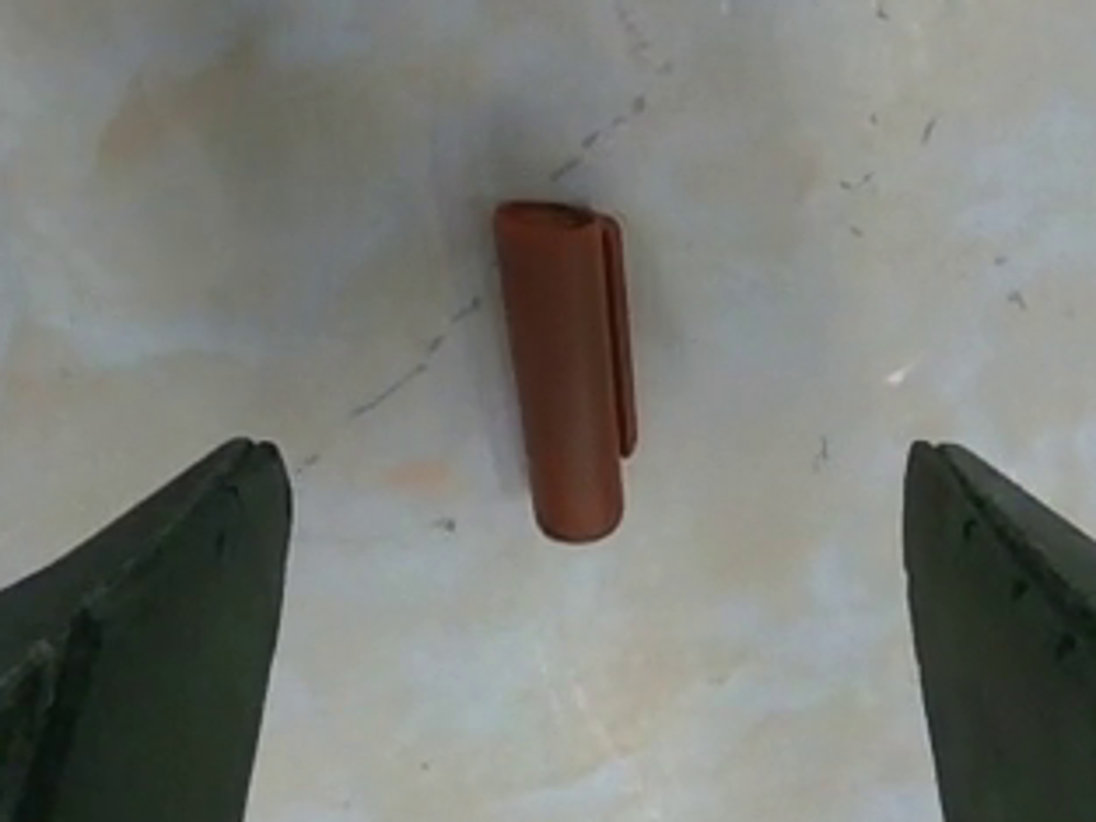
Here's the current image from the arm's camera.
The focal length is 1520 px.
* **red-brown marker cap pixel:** (565, 365)
